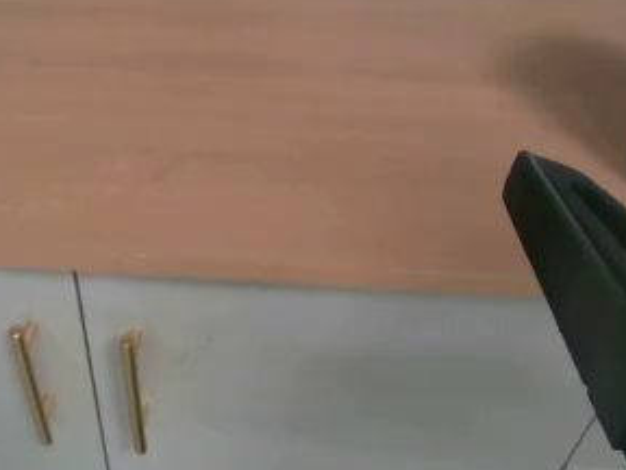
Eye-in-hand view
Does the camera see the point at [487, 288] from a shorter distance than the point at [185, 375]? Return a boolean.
true
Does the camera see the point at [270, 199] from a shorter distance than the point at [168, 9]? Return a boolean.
true
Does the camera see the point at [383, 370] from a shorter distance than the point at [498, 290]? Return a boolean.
false
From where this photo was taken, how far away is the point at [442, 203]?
20.2 inches
